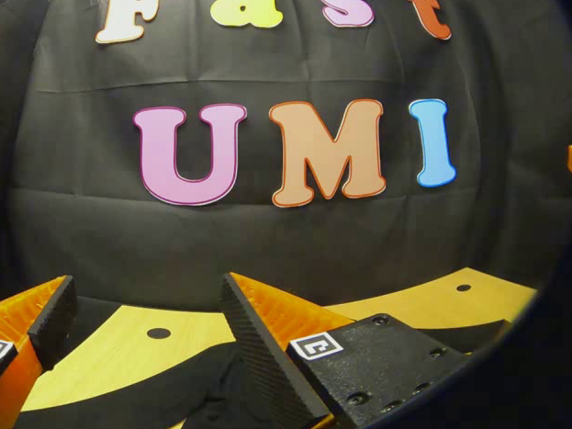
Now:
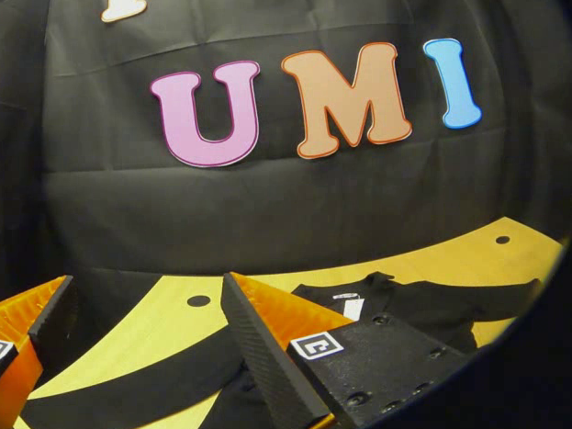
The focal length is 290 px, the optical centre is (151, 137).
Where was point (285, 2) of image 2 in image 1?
[282, 48]
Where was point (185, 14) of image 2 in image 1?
[181, 47]
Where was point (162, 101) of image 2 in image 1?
[144, 133]
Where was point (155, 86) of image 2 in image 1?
[138, 117]
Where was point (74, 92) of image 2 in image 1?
[55, 109]
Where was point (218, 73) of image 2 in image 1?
[204, 113]
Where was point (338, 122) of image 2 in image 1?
[315, 174]
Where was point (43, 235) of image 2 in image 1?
[2, 252]
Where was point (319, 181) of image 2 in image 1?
[290, 229]
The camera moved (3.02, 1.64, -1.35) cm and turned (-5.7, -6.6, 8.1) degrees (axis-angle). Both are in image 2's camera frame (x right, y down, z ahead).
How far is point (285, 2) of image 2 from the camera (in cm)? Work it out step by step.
In image 1: (282, 48)
Lens distortion: too large to triangulate
Depth by eye: about 66.4 cm
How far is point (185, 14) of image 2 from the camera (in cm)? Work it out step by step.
In image 1: (181, 47)
Lens distortion: too large to triangulate
Depth by eye: about 78.9 cm
